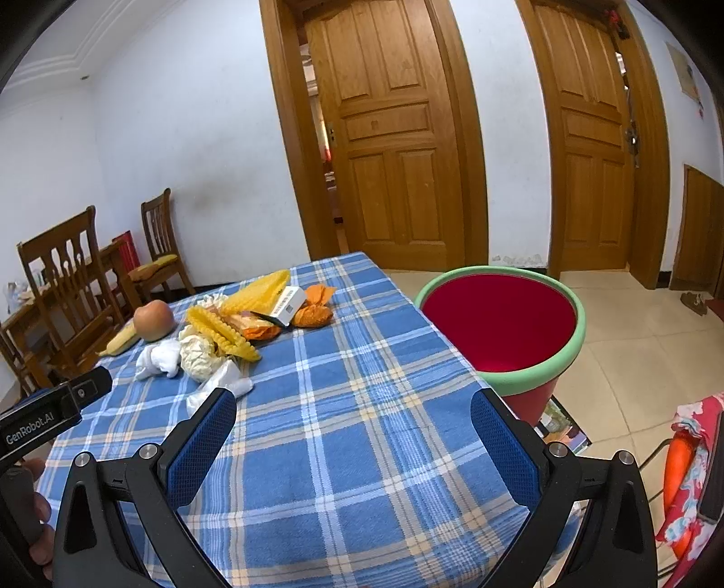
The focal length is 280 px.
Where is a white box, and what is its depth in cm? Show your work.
Location: (292, 296)
Edges: (270, 321), (294, 286)
Span in pixels = √((294 - 270)² + (321 - 286)²) = 42 px
Real span ≈ 5.3 cm
Distance from the camera = focal length · real span / span in pixels = 280 · 5.3 / 42 = 35.3 cm
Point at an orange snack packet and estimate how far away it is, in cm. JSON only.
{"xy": [315, 313], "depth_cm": 33.5}
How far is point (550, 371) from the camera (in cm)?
23.8
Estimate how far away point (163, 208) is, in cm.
149.1
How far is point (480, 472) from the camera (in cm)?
15.1
